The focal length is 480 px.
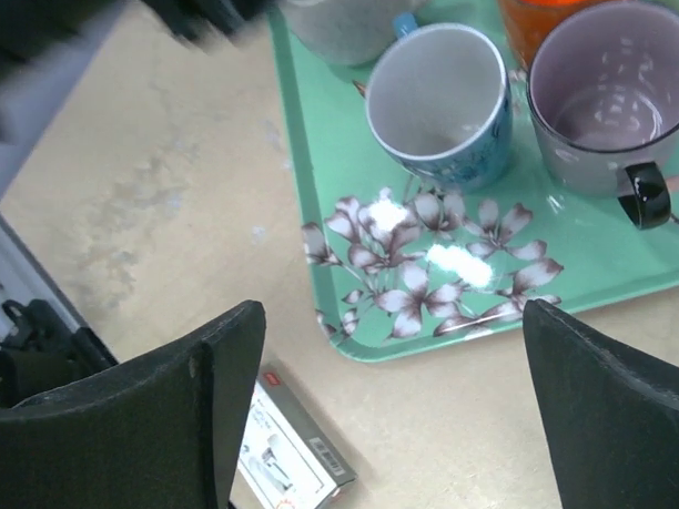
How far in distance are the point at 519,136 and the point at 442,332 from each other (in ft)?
0.501

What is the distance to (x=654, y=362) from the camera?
3.45 inches

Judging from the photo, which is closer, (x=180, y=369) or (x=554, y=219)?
(x=180, y=369)

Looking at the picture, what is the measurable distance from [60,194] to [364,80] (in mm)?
373

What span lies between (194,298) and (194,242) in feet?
0.175

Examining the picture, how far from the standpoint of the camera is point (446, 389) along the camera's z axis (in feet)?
1.090

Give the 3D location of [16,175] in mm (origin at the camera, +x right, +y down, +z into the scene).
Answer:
(-392, -96, 637)

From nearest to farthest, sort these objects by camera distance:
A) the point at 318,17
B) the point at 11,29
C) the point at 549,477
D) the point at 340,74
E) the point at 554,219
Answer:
1. the point at 11,29
2. the point at 549,477
3. the point at 554,219
4. the point at 318,17
5. the point at 340,74

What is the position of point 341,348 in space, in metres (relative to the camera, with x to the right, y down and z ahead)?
(0.002, 0.069, 0.356)

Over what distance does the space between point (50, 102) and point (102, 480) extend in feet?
2.134

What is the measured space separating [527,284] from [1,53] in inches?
11.78

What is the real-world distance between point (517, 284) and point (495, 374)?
6.4 centimetres

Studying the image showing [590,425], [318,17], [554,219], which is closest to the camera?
[590,425]

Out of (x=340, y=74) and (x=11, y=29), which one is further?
(x=340, y=74)

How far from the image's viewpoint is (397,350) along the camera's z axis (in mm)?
342

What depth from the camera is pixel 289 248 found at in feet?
1.368

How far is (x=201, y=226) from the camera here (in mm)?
467

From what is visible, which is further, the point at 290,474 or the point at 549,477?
the point at 290,474

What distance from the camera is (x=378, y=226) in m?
0.377

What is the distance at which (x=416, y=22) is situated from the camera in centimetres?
39.8

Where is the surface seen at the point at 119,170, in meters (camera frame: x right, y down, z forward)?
(-0.228, -0.088, 0.534)

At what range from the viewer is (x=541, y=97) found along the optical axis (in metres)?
0.272

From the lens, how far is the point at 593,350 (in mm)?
94
